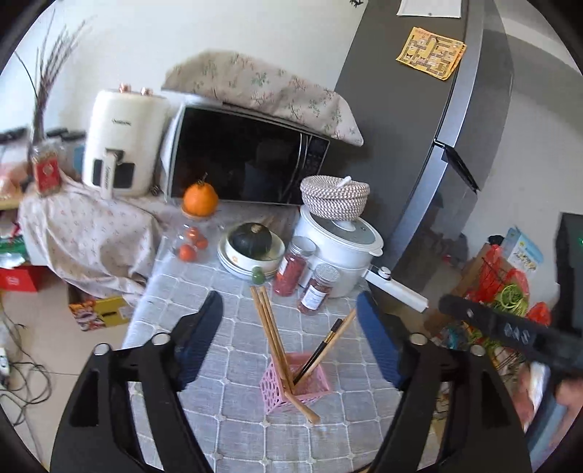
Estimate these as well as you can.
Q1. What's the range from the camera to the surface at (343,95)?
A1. 32.4 in.

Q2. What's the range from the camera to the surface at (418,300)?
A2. 20.5 in.

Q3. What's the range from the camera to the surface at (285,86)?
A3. 18.6 in.

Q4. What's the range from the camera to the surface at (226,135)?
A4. 19.8 in.

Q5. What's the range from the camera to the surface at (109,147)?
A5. 15.4 in.

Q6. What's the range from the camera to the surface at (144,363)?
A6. 2.4 in.

